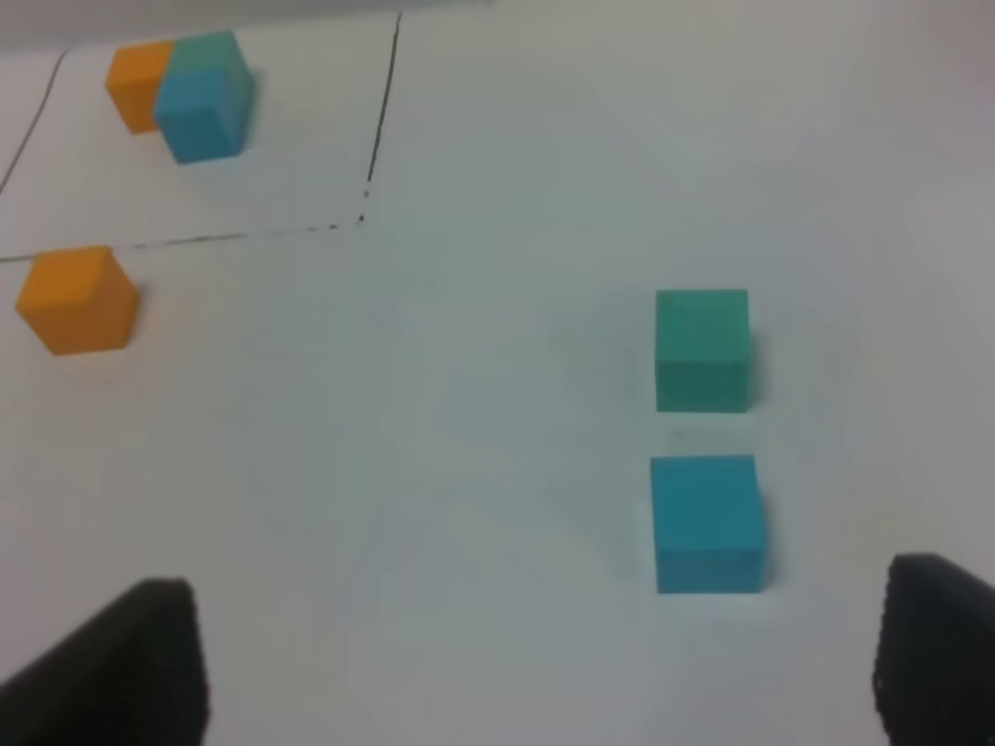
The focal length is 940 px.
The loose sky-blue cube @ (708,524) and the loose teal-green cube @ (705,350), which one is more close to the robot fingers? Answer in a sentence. The loose sky-blue cube sits closer.
